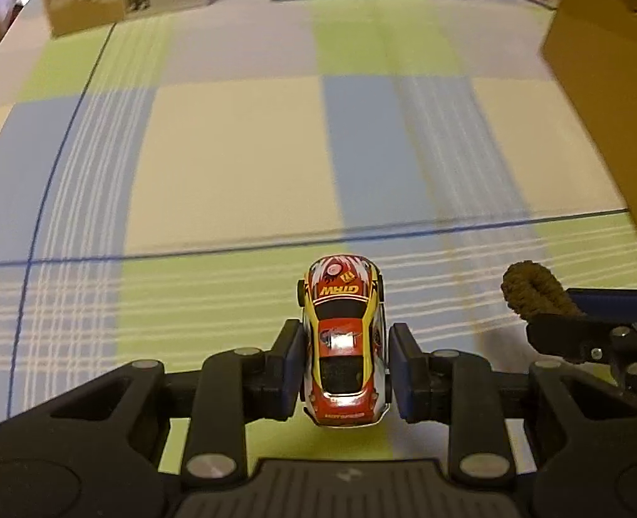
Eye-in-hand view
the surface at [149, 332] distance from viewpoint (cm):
26
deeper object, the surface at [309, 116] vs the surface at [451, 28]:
surface at [451, 28]
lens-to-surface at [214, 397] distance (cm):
9
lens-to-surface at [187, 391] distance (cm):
10
